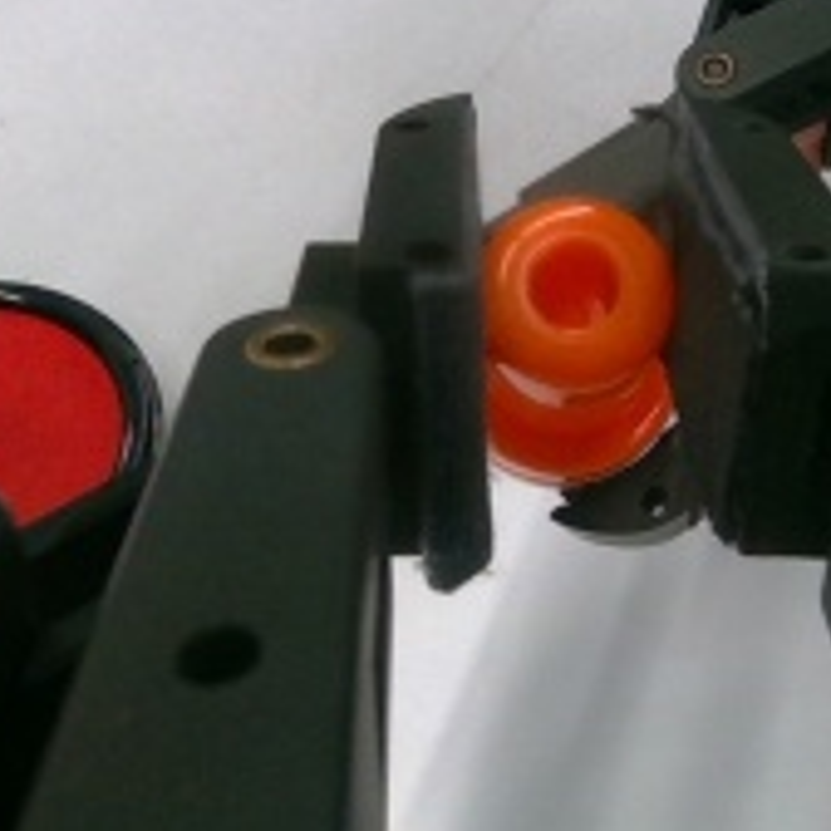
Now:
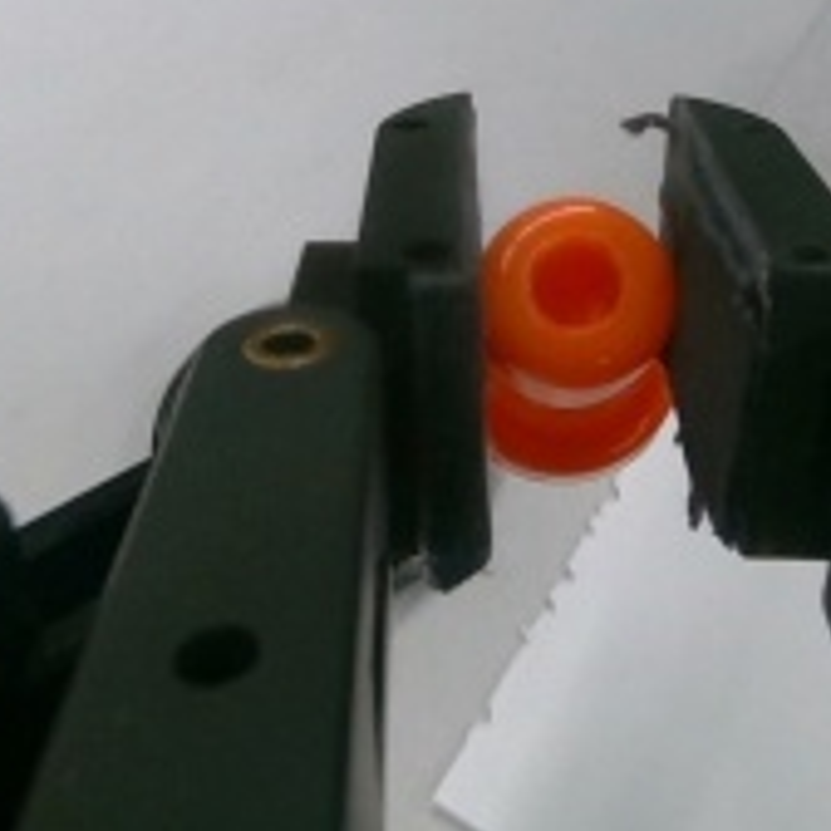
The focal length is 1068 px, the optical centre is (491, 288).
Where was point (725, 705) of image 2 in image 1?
[436, 715]
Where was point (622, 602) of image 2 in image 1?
hidden
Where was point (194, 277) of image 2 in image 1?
out of view
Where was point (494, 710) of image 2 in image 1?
hidden
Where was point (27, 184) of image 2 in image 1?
out of view
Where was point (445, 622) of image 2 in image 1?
hidden
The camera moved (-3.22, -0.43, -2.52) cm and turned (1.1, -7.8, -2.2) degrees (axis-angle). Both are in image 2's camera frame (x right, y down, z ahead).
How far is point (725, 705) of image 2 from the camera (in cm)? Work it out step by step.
In image 1: (436, 715)
Lens distortion: small
With the camera's turn undone = (436, 715) rotated by (-1.1, 7.8, 2.2) degrees = (565, 740)
Shift in x = 565 - 725 = -160 px
Pixels from centre = 565 - 491 = 74 px
Depth = (focal length × move right - pixels from centre × move ahead) / shift = (1068 × (-3.22) - 74 × (-2.52)) / (-160) = (-3438.96 - (-186.48)) / (-160) = -3252.48 / (-160) = 20.3 cm
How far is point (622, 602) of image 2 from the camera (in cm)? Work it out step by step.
In image 1: hidden, so can't triangulate
Estimated depth ≈ 21.3 cm
